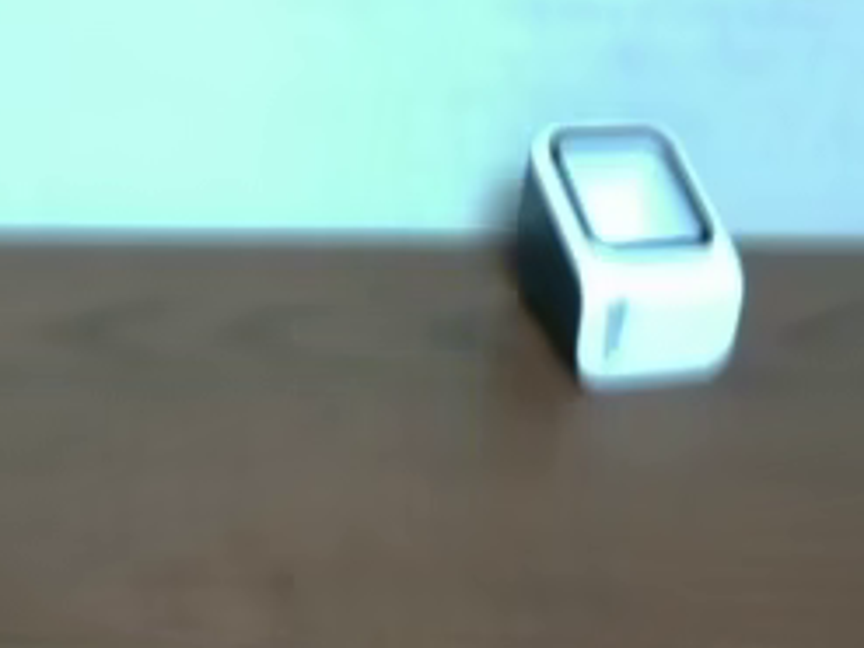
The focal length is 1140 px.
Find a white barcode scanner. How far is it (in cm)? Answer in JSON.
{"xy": [627, 257], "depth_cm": 55.2}
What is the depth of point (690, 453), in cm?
54.0
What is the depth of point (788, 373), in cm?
59.9
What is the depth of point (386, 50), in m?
0.622
